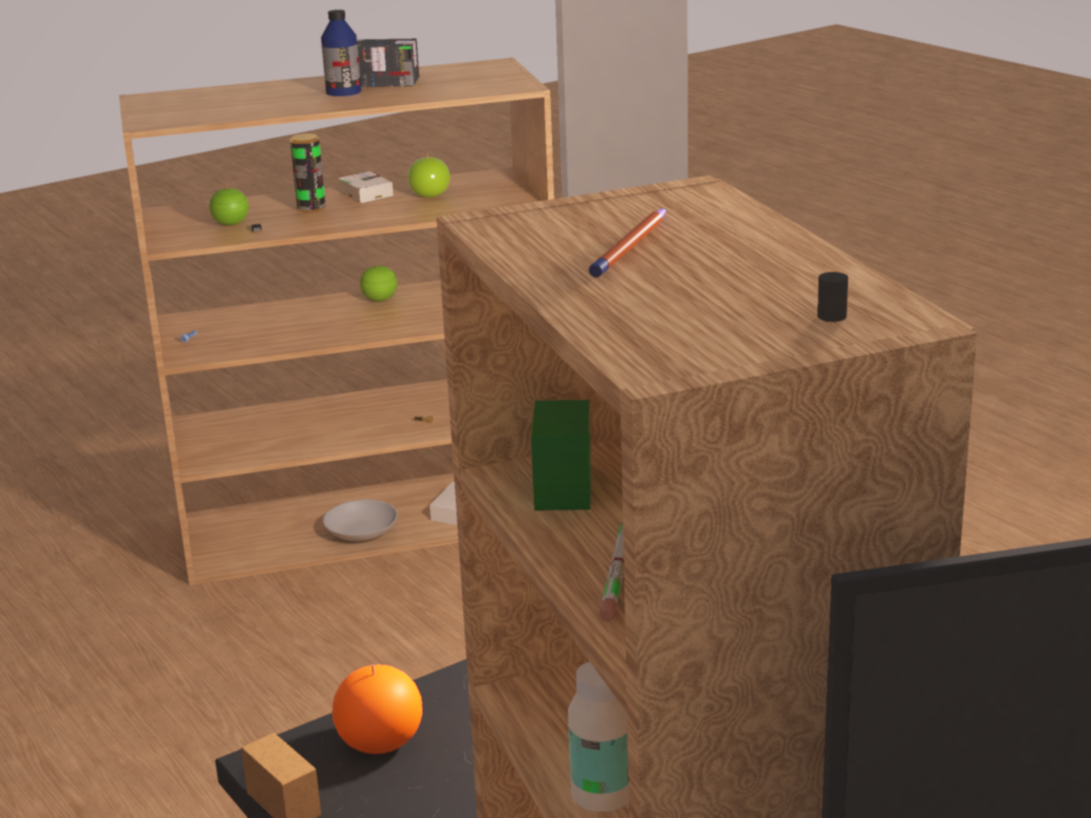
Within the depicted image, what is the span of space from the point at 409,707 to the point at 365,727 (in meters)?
0.043

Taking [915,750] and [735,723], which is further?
[735,723]

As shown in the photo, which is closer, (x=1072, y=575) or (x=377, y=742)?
(x=1072, y=575)

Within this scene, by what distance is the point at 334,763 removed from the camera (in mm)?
1507

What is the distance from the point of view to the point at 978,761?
0.841 metres

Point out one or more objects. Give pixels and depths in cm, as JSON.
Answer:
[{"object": "pen", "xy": [625, 244], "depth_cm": 103.3}, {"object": "block", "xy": [561, 454], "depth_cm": 110.5}]

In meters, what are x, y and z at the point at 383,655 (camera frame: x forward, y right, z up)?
(2.863, -0.280, -0.425)

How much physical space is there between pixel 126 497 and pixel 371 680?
2.073 m

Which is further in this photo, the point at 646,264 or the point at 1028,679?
the point at 646,264

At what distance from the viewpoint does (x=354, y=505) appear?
3.293 meters

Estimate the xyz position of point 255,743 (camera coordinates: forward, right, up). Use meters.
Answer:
(1.455, -0.254, -0.293)

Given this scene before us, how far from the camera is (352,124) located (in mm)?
6094

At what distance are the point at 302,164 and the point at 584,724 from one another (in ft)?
6.704

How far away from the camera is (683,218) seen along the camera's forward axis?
1097mm

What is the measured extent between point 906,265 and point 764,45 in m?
2.732

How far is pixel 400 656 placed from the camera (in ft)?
9.377

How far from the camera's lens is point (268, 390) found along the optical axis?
391.5 cm

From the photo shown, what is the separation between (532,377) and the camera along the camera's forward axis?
1.175m
